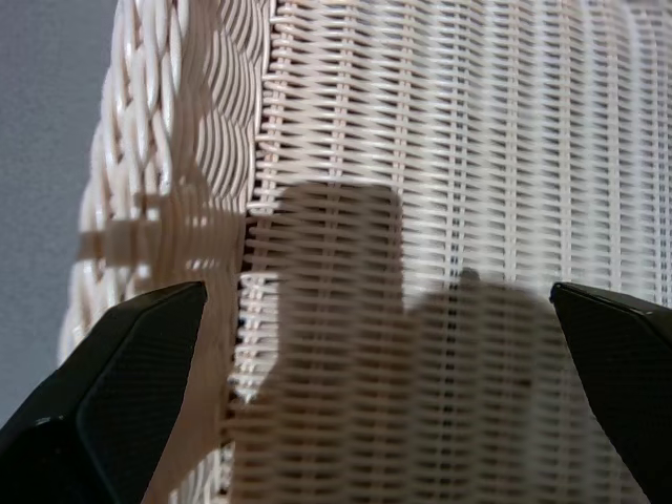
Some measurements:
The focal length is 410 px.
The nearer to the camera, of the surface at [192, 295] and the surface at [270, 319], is the surface at [192, 295].
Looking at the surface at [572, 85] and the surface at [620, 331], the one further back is the surface at [572, 85].
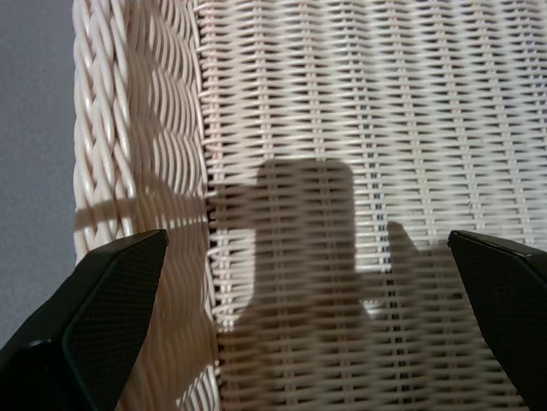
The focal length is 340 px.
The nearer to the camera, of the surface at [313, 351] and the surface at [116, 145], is the surface at [116, 145].
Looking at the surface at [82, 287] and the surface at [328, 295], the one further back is the surface at [328, 295].
